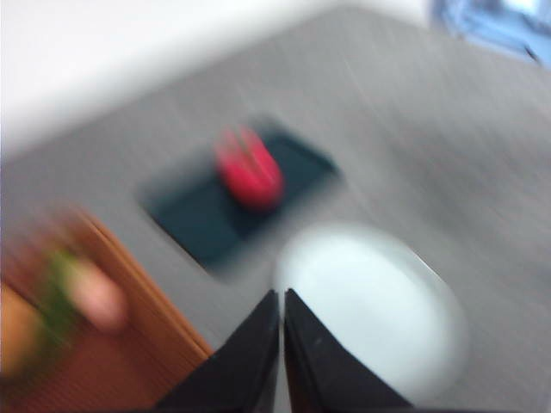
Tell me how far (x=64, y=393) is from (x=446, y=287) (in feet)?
1.384

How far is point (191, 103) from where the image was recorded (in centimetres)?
73.5

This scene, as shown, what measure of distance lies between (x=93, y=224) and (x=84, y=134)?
29.2cm

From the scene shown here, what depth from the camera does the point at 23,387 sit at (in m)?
0.370

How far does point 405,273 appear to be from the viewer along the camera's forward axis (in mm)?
475

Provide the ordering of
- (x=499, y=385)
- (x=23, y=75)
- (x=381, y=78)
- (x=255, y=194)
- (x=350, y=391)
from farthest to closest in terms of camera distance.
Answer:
1. (x=381, y=78)
2. (x=23, y=75)
3. (x=255, y=194)
4. (x=499, y=385)
5. (x=350, y=391)

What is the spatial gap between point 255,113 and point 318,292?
38.9 centimetres

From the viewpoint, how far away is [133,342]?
404mm

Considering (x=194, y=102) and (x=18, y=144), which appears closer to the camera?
(x=18, y=144)

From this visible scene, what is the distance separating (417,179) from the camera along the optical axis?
60.7cm

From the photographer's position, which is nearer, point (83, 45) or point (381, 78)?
point (83, 45)

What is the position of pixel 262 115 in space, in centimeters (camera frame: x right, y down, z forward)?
(-3.6, -16.7, 71.5)

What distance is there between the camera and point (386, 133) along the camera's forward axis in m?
0.688

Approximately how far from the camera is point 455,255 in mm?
504

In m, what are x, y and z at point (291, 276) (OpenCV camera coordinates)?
(0.011, 0.083, 0.466)

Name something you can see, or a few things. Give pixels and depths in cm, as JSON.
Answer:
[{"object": "tomato", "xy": [249, 168], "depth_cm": 56.7}, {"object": "dark tray", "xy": [197, 214], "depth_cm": 54.0}]

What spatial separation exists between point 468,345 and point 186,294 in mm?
316

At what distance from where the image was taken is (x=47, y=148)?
25.09 inches
